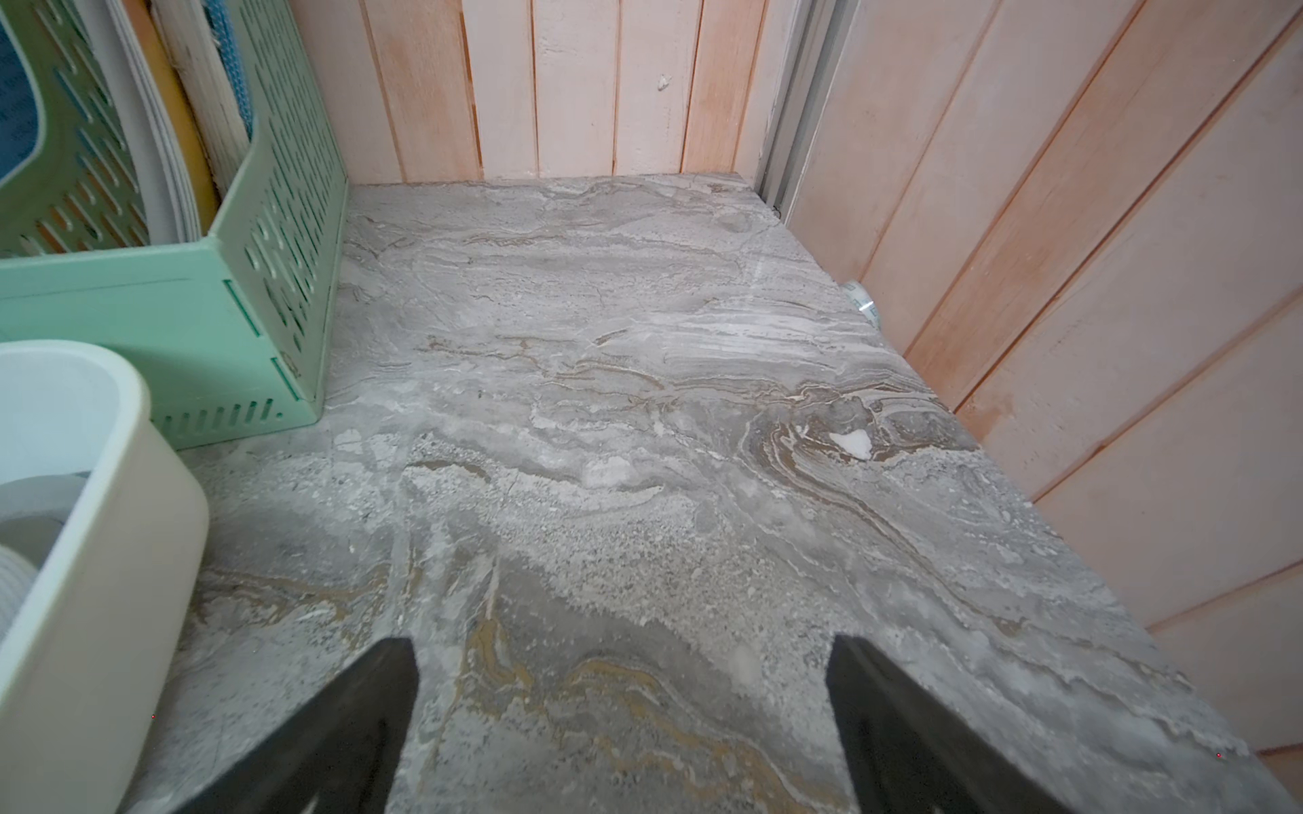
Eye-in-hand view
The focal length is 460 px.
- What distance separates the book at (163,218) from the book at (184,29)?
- 7.0 cm.
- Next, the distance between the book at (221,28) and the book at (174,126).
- 5.6 cm.
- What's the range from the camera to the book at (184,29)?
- 18.0 cm.
